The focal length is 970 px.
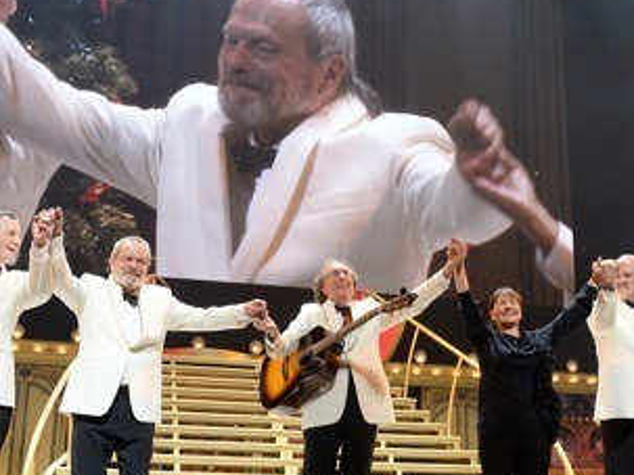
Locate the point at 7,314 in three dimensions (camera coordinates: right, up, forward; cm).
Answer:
(-145, -37, 459)

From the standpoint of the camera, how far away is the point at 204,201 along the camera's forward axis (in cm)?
979

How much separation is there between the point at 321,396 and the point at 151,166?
555 cm

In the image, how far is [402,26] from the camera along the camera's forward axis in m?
11.0

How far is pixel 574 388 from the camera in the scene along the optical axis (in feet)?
33.6

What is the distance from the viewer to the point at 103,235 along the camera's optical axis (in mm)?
9576

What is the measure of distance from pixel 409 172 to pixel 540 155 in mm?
1682

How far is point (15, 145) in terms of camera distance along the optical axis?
962 centimetres

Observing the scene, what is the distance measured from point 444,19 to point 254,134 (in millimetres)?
2790

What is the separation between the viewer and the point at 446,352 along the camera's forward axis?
1018 centimetres

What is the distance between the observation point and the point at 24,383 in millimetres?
9239

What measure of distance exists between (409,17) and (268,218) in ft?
9.92

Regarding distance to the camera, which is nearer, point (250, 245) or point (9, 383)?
point (9, 383)

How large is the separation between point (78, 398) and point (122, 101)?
5.94 m

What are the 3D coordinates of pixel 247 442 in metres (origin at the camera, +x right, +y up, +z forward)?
(-0.58, -1.72, 8.06)

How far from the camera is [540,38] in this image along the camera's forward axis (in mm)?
11406

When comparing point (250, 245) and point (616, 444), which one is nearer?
point (616, 444)

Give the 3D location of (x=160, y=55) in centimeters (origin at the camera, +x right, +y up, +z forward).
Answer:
(-162, 188, 1021)

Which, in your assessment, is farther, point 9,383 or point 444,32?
point 444,32

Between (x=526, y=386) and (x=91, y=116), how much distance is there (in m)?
6.18

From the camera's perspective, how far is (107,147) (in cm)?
982
